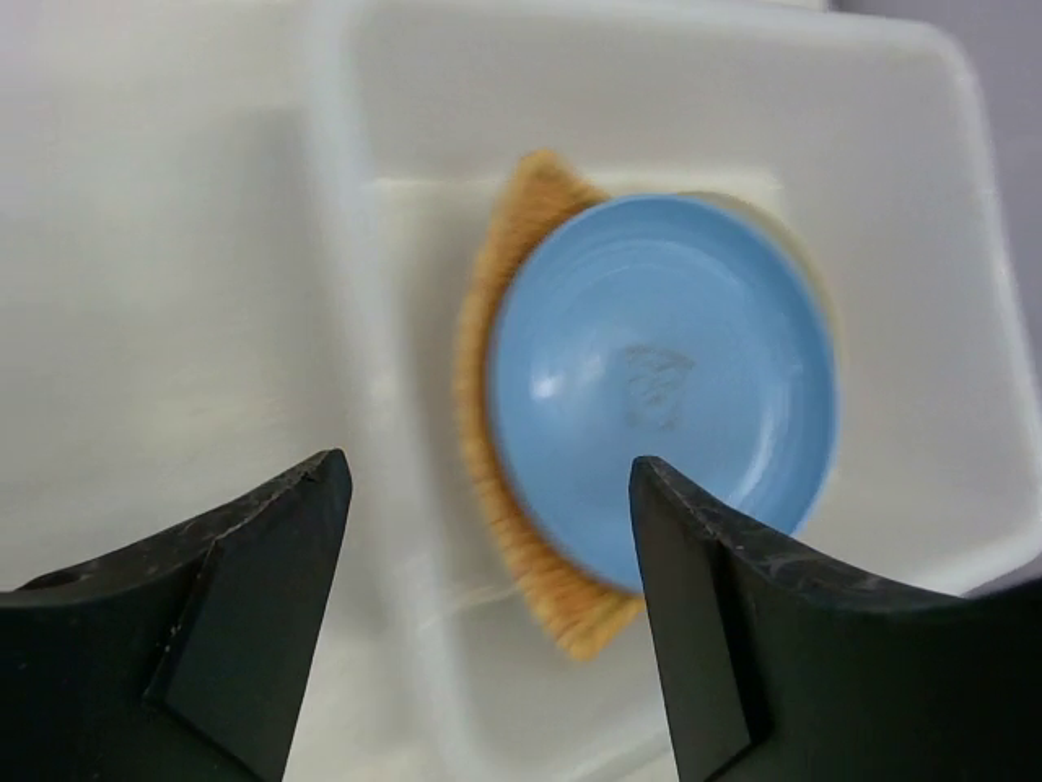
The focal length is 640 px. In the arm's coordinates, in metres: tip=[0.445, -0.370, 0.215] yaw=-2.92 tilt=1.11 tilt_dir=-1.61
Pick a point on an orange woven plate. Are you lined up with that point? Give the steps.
Orange woven plate: pixel (489, 489)
Going straight down, the gripper lands at: (387, 479)
Error right in the picture: about 0.051 m
Error up in the picture: about -0.002 m
Picture right, in the arm's axes = (cos(yaw), sin(yaw)) = (cos(-2.92), sin(-2.92)) = (-0.976, -0.220)
Picture up, in the arm's axes = (-sin(yaw), cos(yaw)) = (0.220, -0.976)
Move = error right * picture right + error up * picture up = 0.051 * (-0.976, -0.220) + (-0.002) * (0.220, -0.976) = (-0.050, -0.009) m
Target = tip + move = (0.445, -0.370) + (-0.050, -0.009) = (0.395, -0.379) m
Length of the move = sqrt((-0.050)^2 + (-0.009)^2) = 0.051 m
Lined up (within 0.02 m)? 0.051 >= 0.02, so no
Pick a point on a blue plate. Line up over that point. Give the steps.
Blue plate: pixel (660, 383)
Going straight down, the gripper lands at: (387, 479)
Error right in the picture: about 0.138 m
Error up in the picture: about 0.049 m
Picture right, in the arm's axes = (cos(yaw), sin(yaw)) = (cos(-2.92), sin(-2.92)) = (-0.976, -0.220)
Picture up, in the arm's axes = (-sin(yaw), cos(yaw)) = (0.220, -0.976)
Move = error right * picture right + error up * picture up = 0.138 * (-0.976, -0.220) + 0.049 * (0.220, -0.976) = (-0.124, -0.078) m
Target = tip + move = (0.445, -0.370) + (-0.124, -0.078) = (0.321, -0.448) m
Length of the move = sqrt((-0.124)^2 + (-0.078)^2) = 0.146 m
Already lined up (within 0.02 m)? 0.146 >= 0.02, so no
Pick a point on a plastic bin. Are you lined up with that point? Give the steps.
Plastic bin: pixel (350, 326)
Going straight down, the gripper lands at: (387, 479)
Error right in the picture: about -0.015 m
Error up in the picture: about 0.053 m
Picture right, in the arm's axes = (cos(yaw), sin(yaw)) = (cos(-2.92), sin(-2.92)) = (-0.976, -0.220)
Picture up, in the arm's axes = (-sin(yaw), cos(yaw)) = (0.220, -0.976)
Move = error right * picture right + error up * picture up = -0.015 * (-0.976, -0.220) + 0.053 * (0.220, -0.976) = (0.026, -0.048) m
Target = tip + move = (0.445, -0.370) + (0.026, -0.048) = (0.471, -0.418) m
Length of the move = sqrt(0.026^2 + (-0.048)^2) = 0.055 m
Lined up (within 0.02 m)? 0.055 >= 0.02, so no
